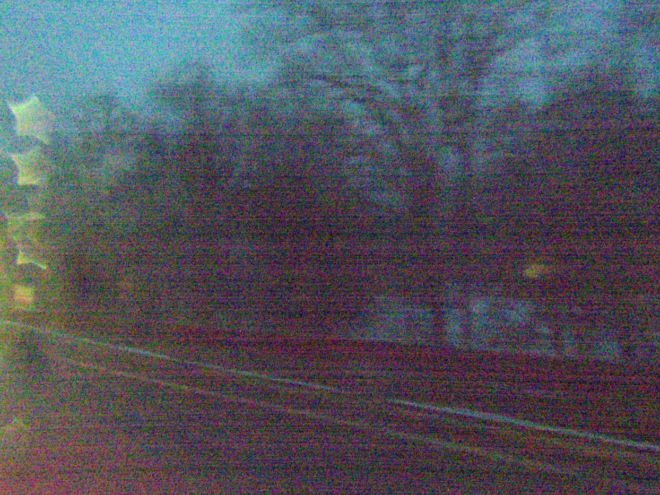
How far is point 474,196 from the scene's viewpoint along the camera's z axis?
105 feet

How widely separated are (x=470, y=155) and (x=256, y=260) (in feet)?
48.8

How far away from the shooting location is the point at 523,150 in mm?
31800

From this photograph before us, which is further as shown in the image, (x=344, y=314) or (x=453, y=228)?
(x=453, y=228)

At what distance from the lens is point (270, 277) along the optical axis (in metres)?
43.3

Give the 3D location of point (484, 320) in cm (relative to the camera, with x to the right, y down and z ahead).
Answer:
(689, 322, 2465)

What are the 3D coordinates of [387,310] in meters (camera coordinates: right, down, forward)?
(3.11, 3.41, 29.88)

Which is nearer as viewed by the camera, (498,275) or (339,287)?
(498,275)

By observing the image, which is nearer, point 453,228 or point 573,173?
point 573,173

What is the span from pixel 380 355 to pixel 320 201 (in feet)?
56.5

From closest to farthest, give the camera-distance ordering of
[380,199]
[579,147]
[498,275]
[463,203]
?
1. [498,275]
2. [463,203]
3. [579,147]
4. [380,199]

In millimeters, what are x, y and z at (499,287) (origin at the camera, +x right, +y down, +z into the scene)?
(7554, 1783, 24682)

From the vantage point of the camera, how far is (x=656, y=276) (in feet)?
69.6

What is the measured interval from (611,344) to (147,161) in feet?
120

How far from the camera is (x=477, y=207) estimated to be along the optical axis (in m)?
31.7

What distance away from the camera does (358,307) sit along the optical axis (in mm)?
28796

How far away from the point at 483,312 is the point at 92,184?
49.8m

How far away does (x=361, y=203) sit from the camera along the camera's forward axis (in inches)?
1422

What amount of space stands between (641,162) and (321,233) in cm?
2337

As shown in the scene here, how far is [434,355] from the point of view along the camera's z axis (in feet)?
94.7

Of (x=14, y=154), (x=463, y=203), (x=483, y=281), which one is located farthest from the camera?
(x=14, y=154)

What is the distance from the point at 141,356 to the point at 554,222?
2292 cm

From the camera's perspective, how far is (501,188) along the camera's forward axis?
31964 mm
